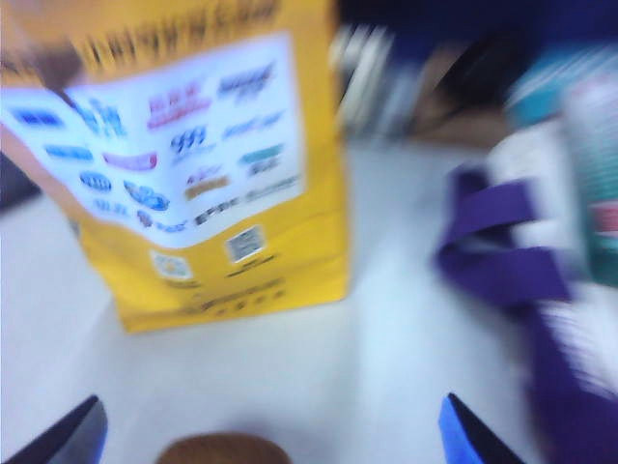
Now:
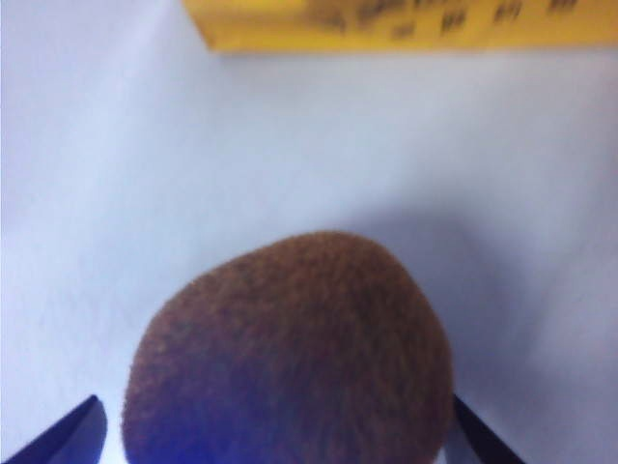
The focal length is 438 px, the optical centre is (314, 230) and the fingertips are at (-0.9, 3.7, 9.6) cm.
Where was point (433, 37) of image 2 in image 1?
[235, 312]
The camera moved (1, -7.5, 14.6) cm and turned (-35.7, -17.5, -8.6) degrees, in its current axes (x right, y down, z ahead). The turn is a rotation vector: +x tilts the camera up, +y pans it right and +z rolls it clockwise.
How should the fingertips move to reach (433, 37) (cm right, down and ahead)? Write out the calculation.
Same point in image 1: (235, 312)
Lens distortion: too large to triangulate
Estimated depth ≈ 12.7 cm
Right of the camera = (x − centre x) × depth ÷ focal length = (433 − 314) × 12.7 ÷ 438 = 3.5 cm
Down from the camera = (y − centre y) × depth ÷ focal length = (37 − 230) × 12.7 ÷ 438 = -5.6 cm
From the fingertips = (right, down, depth) − fingertips = (3.5, -5.6, 12.7) − (-0.9, 3.7, 9.6) = (4.4, -9.3, 3.1) cm
Is that point where the fingertips would close? no
